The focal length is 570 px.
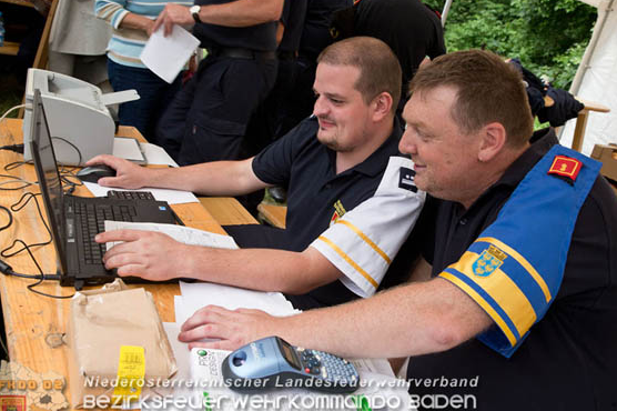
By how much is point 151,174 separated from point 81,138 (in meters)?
0.26

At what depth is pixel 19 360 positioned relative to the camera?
3.01 feet

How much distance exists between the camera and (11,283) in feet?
3.72

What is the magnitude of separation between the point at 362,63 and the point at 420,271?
633mm

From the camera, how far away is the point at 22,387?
868mm

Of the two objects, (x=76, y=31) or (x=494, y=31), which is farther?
(x=494, y=31)

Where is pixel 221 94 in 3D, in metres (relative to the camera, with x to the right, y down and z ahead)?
(-0.41, -0.52, 2.70)

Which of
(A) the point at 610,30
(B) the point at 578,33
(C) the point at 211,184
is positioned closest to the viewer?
(C) the point at 211,184

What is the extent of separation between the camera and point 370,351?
104cm

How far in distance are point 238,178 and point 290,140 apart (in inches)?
9.9

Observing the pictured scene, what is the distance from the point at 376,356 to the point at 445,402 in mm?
266

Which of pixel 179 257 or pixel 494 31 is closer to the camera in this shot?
pixel 179 257

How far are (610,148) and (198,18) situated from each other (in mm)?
3050

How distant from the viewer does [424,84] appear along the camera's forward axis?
128cm

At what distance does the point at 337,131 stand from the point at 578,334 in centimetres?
90

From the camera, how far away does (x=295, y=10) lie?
3.00m

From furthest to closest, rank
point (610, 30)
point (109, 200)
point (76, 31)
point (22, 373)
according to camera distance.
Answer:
point (610, 30) > point (76, 31) > point (109, 200) > point (22, 373)

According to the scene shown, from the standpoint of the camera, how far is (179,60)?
2518mm

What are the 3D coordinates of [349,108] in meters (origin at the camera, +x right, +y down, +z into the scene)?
(0.12, -0.29, 1.70)

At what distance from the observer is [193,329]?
1048 millimetres

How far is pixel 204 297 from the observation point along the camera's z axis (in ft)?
4.01

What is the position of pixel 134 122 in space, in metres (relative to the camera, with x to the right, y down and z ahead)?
(-0.91, -0.43, 3.02)

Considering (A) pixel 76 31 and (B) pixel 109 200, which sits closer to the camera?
(B) pixel 109 200
